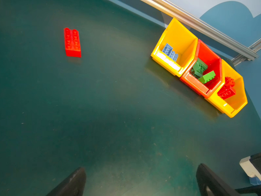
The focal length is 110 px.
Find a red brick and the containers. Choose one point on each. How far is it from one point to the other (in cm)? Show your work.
Red brick: at (72, 42), depth ≈ 26.0 cm
Containers: at (176, 33), depth ≈ 42.9 cm
Difference across the image ≈ 32.9 cm
Depth difference = 42.9 − 26.0 = 16.9 cm
Straight-line distance = √(difference across the image² + depth difference²) = √(32.9² + 16.9²) = 37.0 cm
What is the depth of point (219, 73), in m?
0.379
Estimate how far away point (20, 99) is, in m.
0.198
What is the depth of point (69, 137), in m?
0.206
